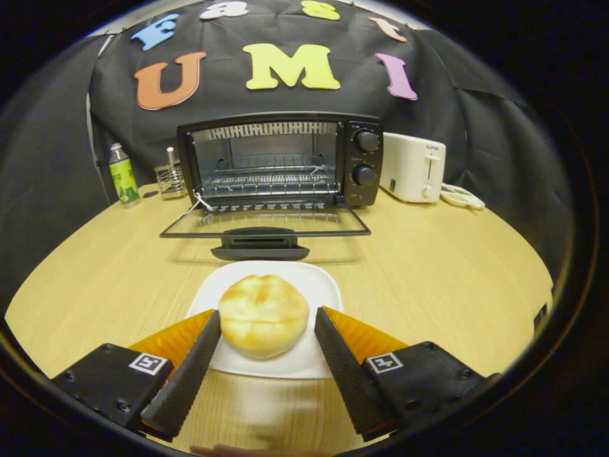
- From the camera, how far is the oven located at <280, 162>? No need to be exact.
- 501 millimetres
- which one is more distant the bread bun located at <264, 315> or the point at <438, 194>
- The point at <438, 194>
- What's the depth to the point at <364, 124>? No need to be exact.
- 275 millimetres
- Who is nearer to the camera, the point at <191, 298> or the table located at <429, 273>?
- The point at <191, 298>
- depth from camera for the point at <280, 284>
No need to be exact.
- 161 millimetres
